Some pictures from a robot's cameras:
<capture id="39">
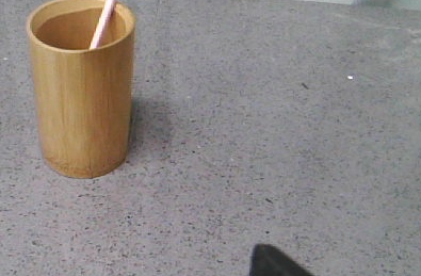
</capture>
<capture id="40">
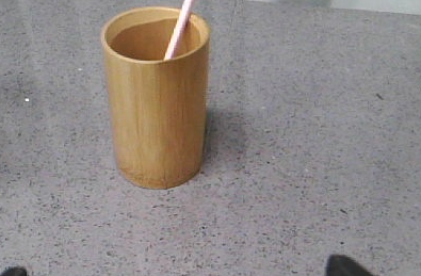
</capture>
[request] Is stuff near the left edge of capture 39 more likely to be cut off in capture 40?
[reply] No
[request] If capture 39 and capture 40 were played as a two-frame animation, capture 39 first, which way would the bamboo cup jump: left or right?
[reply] Right
